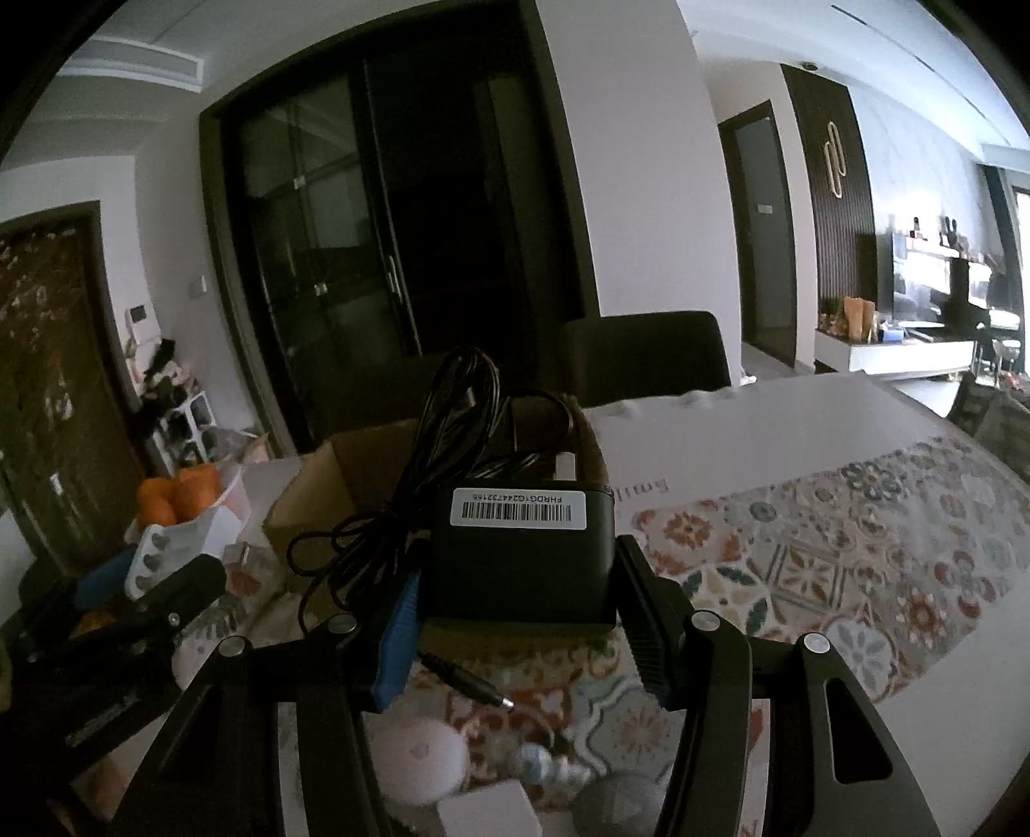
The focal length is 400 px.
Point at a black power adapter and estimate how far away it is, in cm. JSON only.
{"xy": [520, 550], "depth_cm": 9.8}
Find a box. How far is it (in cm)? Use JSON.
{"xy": [352, 475], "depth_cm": 35.6}
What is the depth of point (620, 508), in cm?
42.0
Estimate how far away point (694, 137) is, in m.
1.044
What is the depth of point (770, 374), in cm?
245.0
